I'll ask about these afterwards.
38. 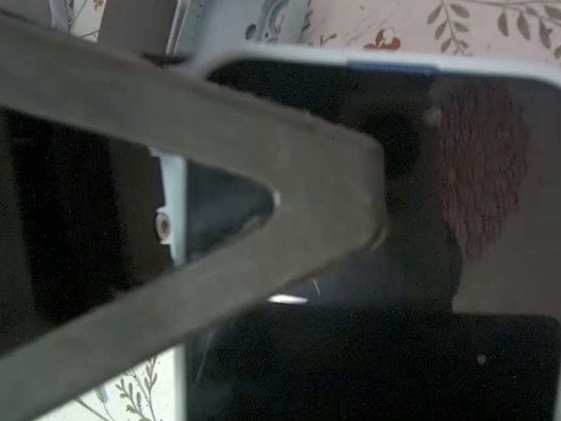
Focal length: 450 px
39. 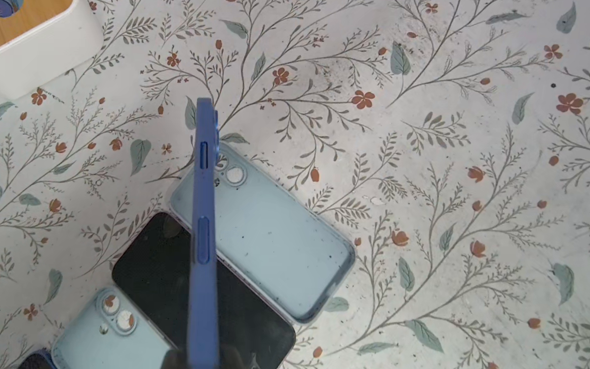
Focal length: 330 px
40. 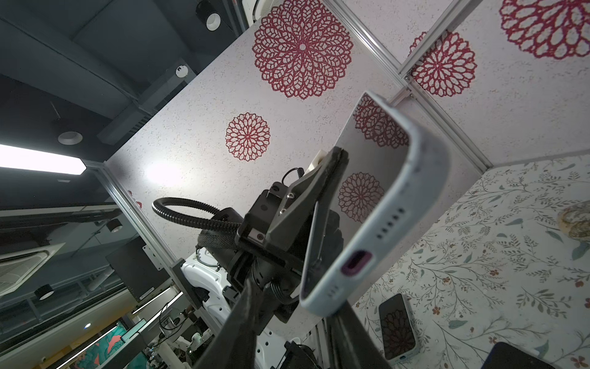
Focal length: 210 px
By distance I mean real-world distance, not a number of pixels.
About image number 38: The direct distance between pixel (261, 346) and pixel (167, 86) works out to 4.5 cm.
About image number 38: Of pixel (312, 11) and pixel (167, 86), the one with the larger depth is pixel (312, 11).
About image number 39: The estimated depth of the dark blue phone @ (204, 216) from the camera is 10.4 cm.
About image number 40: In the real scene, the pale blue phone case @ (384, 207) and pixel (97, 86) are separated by 306.0 cm, point to point.
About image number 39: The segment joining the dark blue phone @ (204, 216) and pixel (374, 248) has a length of 21.7 cm.
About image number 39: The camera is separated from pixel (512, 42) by 36.0 cm.
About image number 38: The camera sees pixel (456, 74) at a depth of 7.2 cm.
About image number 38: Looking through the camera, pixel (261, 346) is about 8.4 cm away.
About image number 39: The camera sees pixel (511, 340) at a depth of 30.0 cm.
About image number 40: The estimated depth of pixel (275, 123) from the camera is 76.5 cm.
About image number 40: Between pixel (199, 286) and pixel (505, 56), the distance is 84.7 cm.
